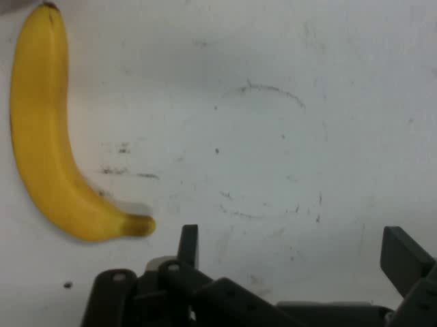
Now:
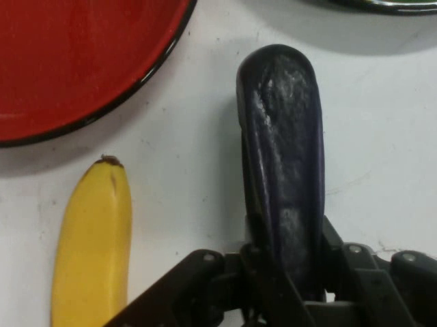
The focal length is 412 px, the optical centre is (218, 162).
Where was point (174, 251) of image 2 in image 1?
[94, 77]
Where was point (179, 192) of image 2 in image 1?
[97, 33]
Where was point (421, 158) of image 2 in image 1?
[274, 16]
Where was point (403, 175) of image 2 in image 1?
[260, 28]
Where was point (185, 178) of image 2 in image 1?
[101, 22]
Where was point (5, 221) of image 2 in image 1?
out of view
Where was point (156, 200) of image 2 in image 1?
[79, 38]
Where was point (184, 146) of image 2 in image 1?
out of view
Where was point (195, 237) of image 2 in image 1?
[109, 67]
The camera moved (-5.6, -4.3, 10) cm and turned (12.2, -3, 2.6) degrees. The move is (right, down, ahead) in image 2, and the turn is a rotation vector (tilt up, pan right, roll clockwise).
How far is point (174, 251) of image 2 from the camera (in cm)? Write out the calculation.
Match in image 1: (94, 77)
Lens distortion: small
Corrected for the turn = (94, 77) rotated by (-12.2, 3, -2.6) degrees = (118, 171)
Parallax in y = 171 - 251 = -80 px
Pixels from centre = 171 - 162 = 9 px
Depth = (focal length * move down - pixels from centre * move ahead) / parallax = (412 * (-4.3) - 9 * 10) / (-80) = (-1771.6 - 90) / (-80) = -1861.6 / (-80) = 23.3 cm
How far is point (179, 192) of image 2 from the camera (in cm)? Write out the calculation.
Match in image 1: (97, 33)
Lens distortion: small
Corrected for the turn = (97, 33) rotated by (-12.2, 3, -2.6) degrees = (121, 130)
Parallax in y = 130 - 192 = -62 px
Pixels from centre = 130 - 162 = -32 px
Depth = (focal length * move down - pixels from centre * move ahead) / parallax = (412 * (-4.3) - (-32) * 10) / (-62) = (-1771.6 - (-320)) / (-62) = -1451.6 / (-62) = 23.4 cm
